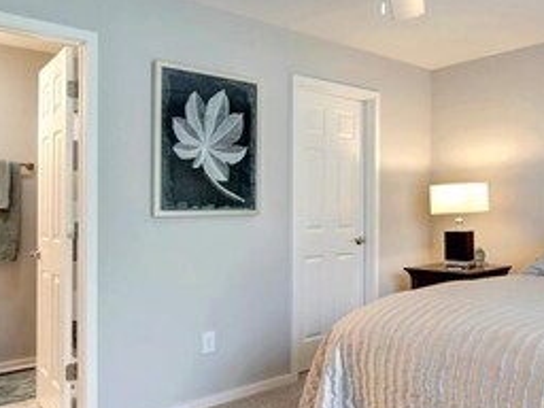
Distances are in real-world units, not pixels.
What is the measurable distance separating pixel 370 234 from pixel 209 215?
1340 millimetres

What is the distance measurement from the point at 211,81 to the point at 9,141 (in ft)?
6.29

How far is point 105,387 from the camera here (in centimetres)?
304

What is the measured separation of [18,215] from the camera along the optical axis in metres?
4.52

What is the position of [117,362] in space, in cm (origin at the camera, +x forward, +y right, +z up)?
(308, -74, -81)

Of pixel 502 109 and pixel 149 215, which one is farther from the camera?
pixel 502 109

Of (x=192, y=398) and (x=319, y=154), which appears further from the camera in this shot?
(x=319, y=154)

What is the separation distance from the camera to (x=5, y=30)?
2865 millimetres

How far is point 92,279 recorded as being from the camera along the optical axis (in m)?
3.01

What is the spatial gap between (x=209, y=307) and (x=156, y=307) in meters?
0.32

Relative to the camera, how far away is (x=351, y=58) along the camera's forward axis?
13.2 feet

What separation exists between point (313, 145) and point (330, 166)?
212 millimetres

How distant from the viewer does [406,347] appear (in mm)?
2010

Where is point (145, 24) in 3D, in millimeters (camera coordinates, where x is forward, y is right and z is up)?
(3204, -628, 962)

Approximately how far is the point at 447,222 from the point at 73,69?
115 inches

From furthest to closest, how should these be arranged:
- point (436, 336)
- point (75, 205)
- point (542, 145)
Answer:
point (542, 145) → point (75, 205) → point (436, 336)

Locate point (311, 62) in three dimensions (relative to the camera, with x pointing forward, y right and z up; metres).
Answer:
(3.81, 0.30, 0.96)

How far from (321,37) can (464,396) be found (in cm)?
275

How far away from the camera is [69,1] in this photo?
2.99 meters

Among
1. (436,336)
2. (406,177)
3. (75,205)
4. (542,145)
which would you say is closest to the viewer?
(436,336)

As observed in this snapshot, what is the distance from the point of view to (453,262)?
3.92 m

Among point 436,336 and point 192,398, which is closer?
point 436,336

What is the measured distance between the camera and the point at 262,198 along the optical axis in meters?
3.60
